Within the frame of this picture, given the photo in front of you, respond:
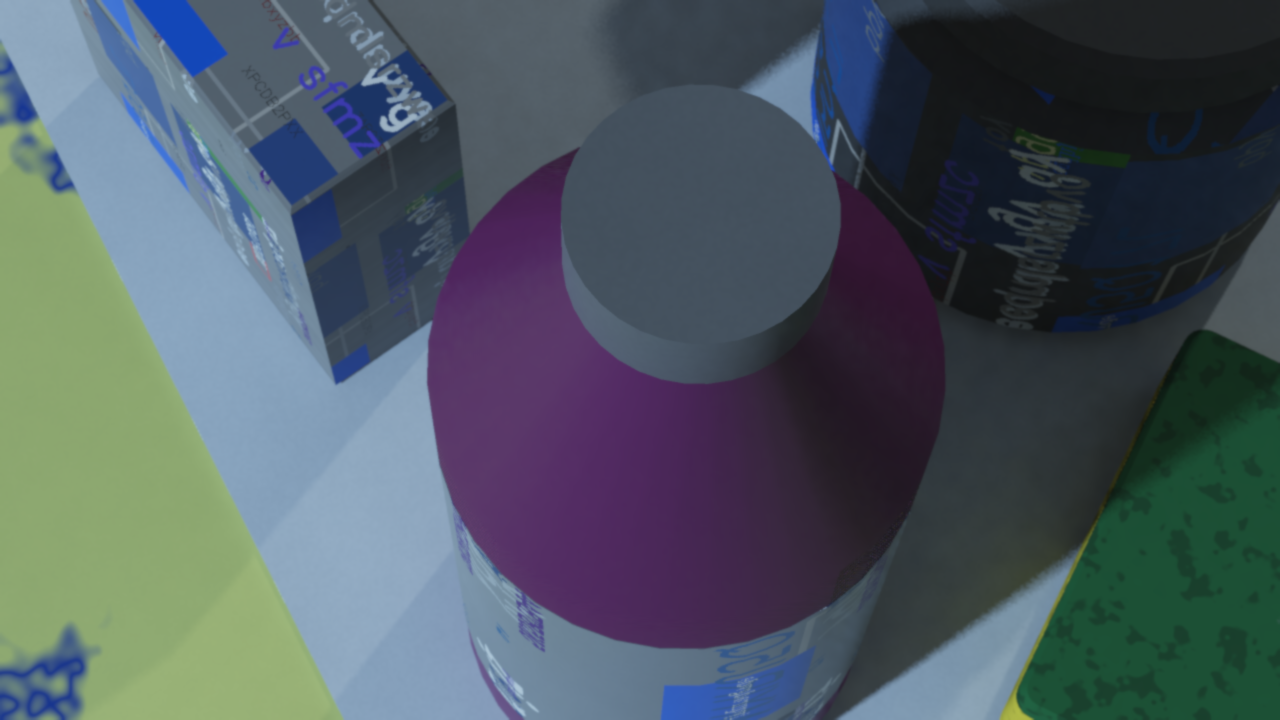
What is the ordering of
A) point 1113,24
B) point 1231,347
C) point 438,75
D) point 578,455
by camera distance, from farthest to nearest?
1. point 438,75
2. point 1231,347
3. point 1113,24
4. point 578,455

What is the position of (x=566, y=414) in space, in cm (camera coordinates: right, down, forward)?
(-0.8, 0.6, 32.7)

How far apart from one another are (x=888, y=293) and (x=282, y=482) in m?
0.154

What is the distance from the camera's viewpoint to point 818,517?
336 millimetres

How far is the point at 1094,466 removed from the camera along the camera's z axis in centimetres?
46.7

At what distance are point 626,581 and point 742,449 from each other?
2.5 cm

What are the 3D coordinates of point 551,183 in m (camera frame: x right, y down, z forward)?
(-0.011, -0.022, 0.348)

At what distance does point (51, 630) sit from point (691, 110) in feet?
0.629

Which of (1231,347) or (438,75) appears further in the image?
(438,75)

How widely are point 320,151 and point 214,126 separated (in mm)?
19

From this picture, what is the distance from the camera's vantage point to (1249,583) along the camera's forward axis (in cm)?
43.4

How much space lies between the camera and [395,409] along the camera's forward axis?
469 millimetres

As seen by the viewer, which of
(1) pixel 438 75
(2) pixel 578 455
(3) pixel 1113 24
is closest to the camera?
(2) pixel 578 455

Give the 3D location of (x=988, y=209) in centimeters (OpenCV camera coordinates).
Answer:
(5.2, -2.3, 42.9)

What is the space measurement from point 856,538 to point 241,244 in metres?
0.156

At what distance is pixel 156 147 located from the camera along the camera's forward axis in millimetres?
480

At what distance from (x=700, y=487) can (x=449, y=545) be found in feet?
0.458

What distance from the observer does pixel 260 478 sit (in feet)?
1.523

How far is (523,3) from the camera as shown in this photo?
493 mm

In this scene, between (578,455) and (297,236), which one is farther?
(297,236)

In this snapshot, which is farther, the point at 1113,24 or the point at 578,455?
the point at 1113,24

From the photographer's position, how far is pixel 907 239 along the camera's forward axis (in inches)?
17.99

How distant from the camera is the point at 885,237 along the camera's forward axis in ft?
1.153
